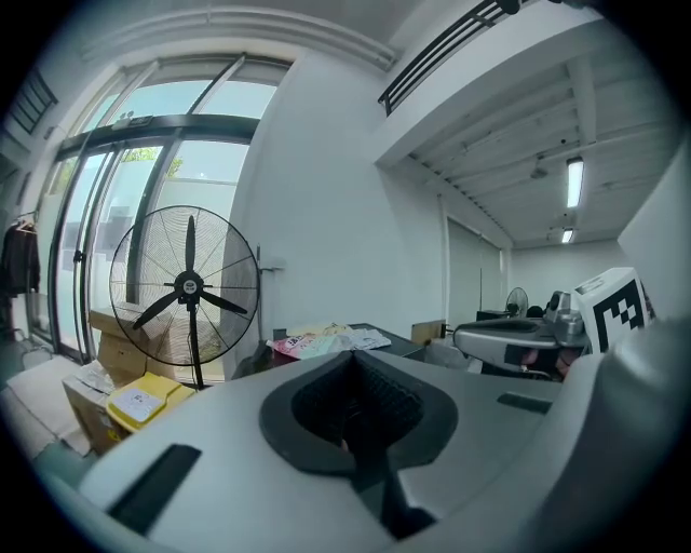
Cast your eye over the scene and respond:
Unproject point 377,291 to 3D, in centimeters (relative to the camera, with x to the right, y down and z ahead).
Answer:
(26.5, 14.6, 141.8)

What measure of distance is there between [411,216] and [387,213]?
14.56 inches

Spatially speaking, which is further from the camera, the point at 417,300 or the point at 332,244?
the point at 417,300

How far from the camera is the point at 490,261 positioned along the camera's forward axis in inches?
125.56

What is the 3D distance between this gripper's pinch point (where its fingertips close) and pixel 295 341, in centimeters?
51.0

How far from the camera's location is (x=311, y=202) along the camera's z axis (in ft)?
3.856

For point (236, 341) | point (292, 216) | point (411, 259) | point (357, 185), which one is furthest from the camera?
point (411, 259)

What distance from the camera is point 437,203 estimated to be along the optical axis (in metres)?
1.970

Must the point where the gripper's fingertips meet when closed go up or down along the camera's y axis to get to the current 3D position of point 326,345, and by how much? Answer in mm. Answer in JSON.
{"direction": "down", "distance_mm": 168}

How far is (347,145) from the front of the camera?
1.329 metres

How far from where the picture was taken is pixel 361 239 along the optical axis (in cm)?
136.5

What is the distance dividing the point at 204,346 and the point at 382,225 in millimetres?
1600

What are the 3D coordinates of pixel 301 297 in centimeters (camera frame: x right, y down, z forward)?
(-32.3, 16.4, 112.7)

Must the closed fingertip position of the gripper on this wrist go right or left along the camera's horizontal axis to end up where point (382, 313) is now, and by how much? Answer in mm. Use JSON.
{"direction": "right", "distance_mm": 313}

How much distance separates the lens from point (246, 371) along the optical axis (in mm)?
801

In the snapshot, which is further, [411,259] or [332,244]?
[411,259]

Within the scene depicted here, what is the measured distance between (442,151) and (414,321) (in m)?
1.957

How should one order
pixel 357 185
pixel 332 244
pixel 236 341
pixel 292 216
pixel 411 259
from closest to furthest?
pixel 236 341 < pixel 292 216 < pixel 332 244 < pixel 357 185 < pixel 411 259

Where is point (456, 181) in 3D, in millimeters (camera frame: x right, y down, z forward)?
(1583, -1350, 1927)

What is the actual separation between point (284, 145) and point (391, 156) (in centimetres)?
100.1

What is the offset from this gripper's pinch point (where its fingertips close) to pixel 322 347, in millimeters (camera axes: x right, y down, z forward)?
(-86, 174, 370)

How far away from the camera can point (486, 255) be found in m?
3.053

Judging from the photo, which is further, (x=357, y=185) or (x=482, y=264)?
(x=482, y=264)

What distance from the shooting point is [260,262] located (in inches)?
39.55

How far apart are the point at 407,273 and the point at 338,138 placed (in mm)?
1498

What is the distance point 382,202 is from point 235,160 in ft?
4.871

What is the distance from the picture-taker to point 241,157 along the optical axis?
119.9 cm
